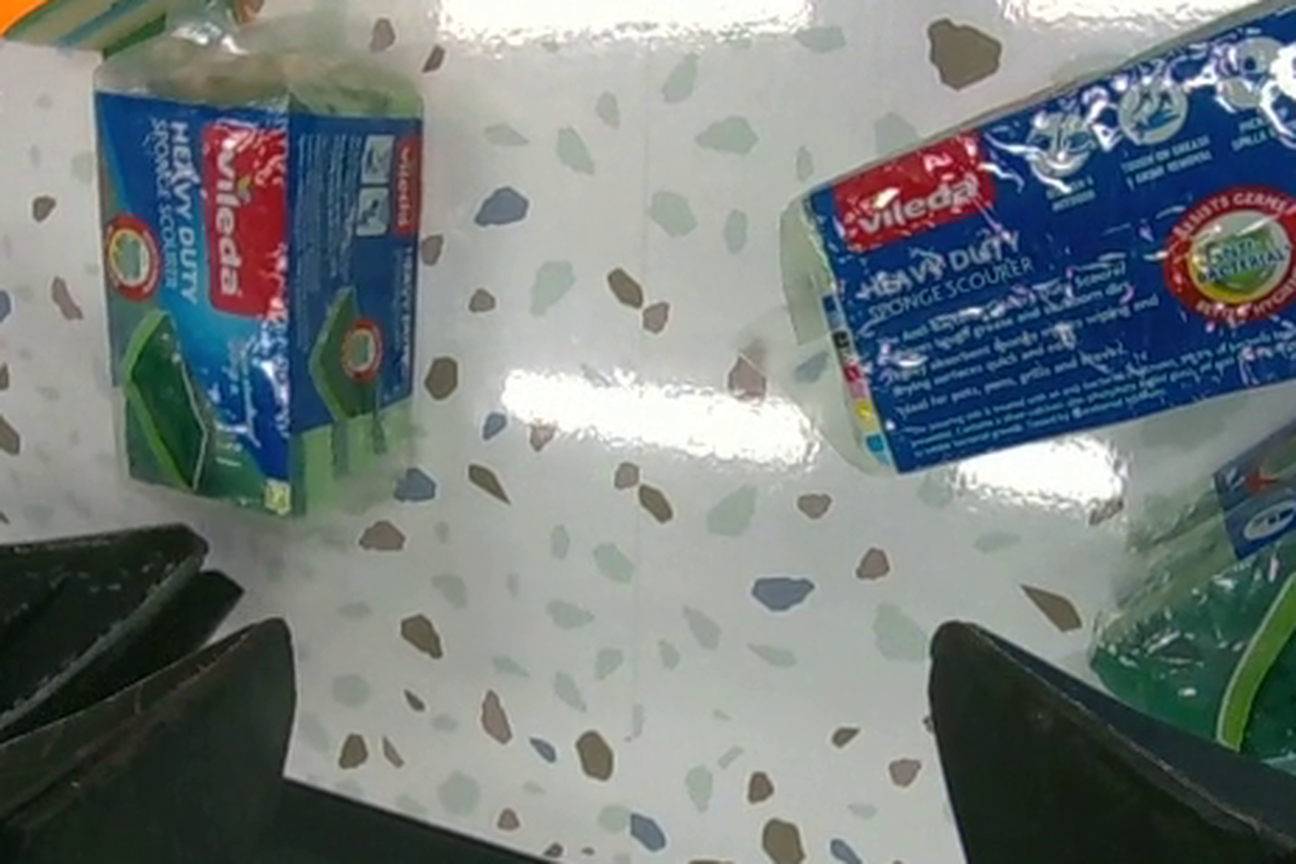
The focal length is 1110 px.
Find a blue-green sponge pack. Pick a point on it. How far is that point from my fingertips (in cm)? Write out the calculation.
Where the fingertips would meet: pixel (609, 649), depth: about 14.9 cm
Blue-green sponge pack: pixel (256, 164), depth: about 29.7 cm
Forward = object depth - fingertip depth = 29.7 - 14.9 = 14.8 cm
Right of the fingertips: about -9.7 cm
Down from the fingertips: about -11.3 cm
Total distance = sqrt(forward^2 + right^2 + down^2) = sqrt(14.8^2 + (-9.7)^2 + (-11.3)^2) = 21.0 cm
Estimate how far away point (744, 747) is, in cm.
35.8
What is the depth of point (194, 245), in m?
0.313
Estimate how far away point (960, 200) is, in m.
0.215
